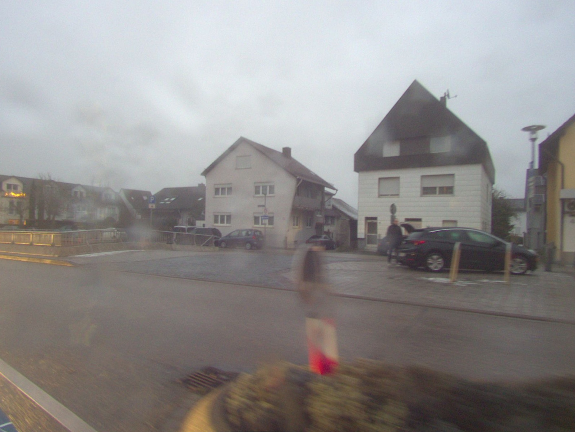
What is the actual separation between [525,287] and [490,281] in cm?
75

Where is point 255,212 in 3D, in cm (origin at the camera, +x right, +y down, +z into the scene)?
(-299, -29, 3332)

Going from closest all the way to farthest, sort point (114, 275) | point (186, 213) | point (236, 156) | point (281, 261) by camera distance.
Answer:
point (114, 275) < point (281, 261) < point (236, 156) < point (186, 213)

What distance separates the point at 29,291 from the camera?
7.43 meters

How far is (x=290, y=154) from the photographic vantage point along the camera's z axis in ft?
131

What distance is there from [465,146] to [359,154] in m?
7.45

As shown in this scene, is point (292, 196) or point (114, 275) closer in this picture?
point (114, 275)

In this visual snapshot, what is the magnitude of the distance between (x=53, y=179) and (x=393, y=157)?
5331 cm

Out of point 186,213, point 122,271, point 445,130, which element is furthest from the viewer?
point 186,213

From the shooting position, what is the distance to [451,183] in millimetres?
26353

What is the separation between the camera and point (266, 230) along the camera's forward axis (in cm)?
3276

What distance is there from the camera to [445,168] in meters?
26.4

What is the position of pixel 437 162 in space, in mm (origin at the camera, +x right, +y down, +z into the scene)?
(10655, -3707, 26561)

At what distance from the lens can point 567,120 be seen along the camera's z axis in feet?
70.3

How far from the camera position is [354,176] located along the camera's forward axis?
29.8 metres

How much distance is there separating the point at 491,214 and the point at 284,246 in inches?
788

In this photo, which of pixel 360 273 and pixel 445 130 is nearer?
pixel 360 273

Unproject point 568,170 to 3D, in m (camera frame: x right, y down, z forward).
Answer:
(15.92, -2.54, 21.71)

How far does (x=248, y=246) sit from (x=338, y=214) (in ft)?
64.8

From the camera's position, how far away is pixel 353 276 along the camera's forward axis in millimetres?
9885

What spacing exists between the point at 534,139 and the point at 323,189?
2668cm

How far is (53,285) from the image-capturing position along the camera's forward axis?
851 cm

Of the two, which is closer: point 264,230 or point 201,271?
point 201,271
